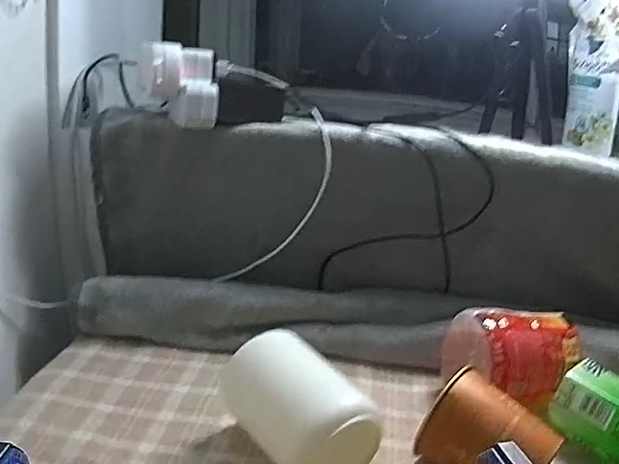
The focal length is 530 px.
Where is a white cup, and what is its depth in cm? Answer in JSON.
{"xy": [303, 410], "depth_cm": 29.8}
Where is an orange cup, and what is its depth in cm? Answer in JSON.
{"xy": [479, 423], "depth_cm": 29.6}
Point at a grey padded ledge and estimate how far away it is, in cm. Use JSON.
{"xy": [436, 212], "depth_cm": 44.4}
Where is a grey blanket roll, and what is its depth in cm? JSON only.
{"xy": [349, 314], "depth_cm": 46.2}
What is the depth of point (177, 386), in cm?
42.0
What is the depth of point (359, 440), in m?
0.300
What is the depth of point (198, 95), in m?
0.434
